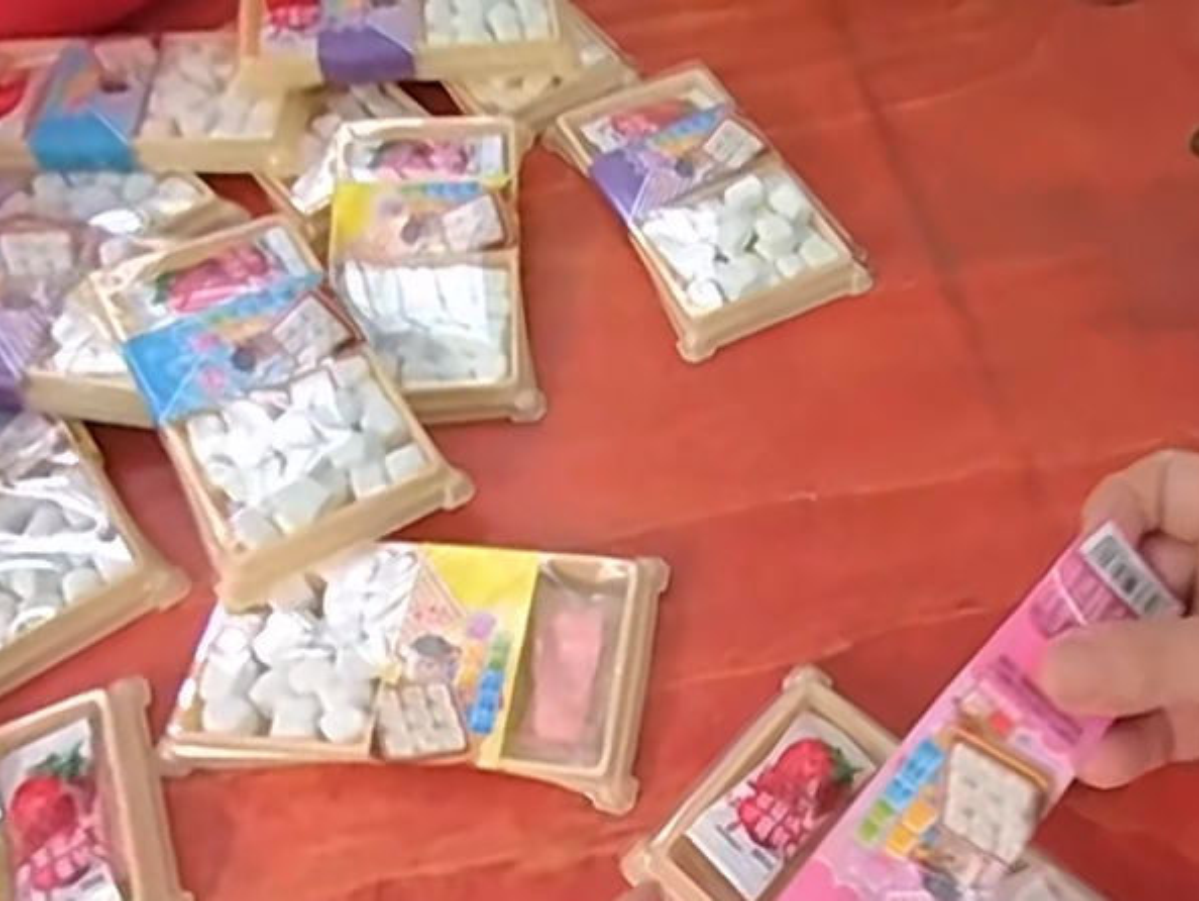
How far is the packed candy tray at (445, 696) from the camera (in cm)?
34.0
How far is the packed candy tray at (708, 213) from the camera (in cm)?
45.0
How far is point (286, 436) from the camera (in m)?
0.365
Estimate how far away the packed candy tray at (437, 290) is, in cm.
42.2
